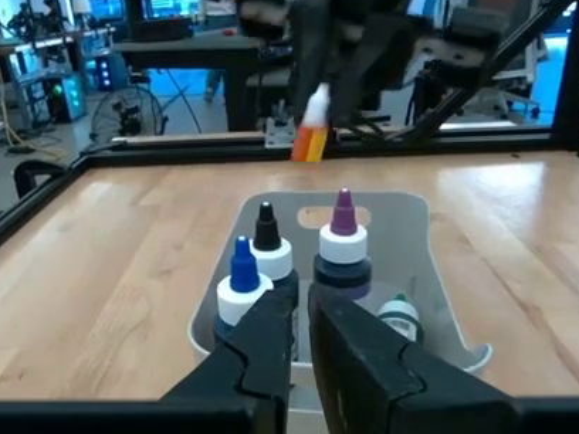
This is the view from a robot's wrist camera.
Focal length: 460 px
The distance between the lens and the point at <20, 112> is 428 cm.
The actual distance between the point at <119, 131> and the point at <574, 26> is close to 316 cm.
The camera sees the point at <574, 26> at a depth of 64 cm.
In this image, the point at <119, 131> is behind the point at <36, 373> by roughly 301 cm.
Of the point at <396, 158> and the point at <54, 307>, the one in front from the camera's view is the point at <54, 307>.
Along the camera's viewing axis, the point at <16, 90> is 414 cm out.
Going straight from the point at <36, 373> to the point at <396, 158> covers 55 cm.
